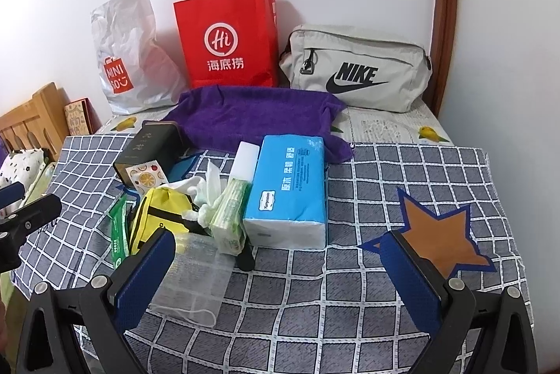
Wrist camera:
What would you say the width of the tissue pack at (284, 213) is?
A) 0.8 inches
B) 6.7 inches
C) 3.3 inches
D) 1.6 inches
C) 3.3 inches

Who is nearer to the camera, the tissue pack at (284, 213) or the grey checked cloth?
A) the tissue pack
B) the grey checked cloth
B) the grey checked cloth

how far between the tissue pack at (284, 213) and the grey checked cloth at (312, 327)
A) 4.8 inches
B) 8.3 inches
A) 4.8 inches

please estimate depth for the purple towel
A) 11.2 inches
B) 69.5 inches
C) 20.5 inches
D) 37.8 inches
C) 20.5 inches

